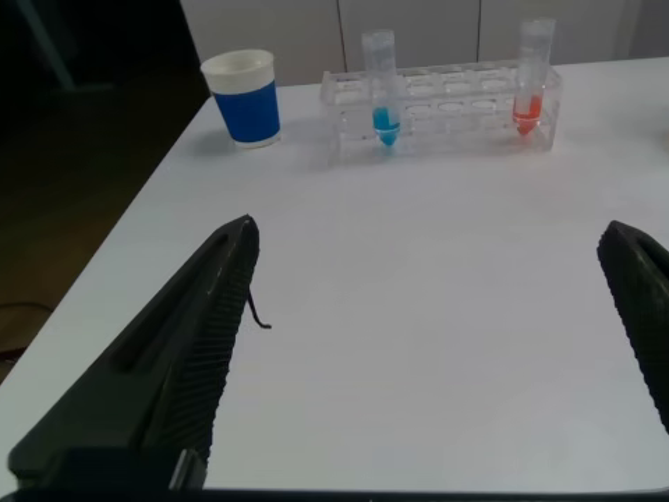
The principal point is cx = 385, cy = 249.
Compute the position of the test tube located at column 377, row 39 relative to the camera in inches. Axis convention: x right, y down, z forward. (-0.4, -8.0, 17.1)
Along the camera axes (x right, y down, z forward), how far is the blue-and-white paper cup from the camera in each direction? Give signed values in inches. (-5.6, -6.5, 19.0)
